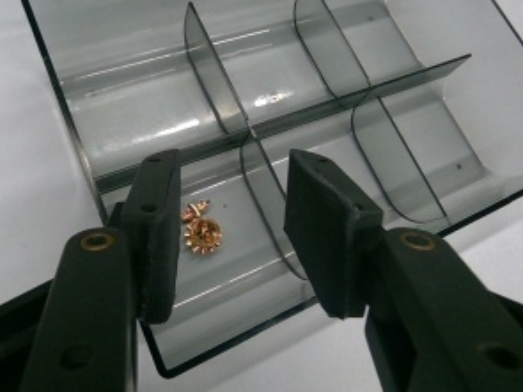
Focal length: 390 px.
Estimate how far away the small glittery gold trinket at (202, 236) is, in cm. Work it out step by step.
Real size ~ 1.4 cm
Edges: (202, 219), (202, 254)
Apparent size = 254 - 219 = 35 px
Depth = focal length * real size / apparent size = 390 * 1.4 / 35 = 15.6 cm
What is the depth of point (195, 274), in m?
0.148
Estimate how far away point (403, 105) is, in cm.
19.0
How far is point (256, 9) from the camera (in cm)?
18.8
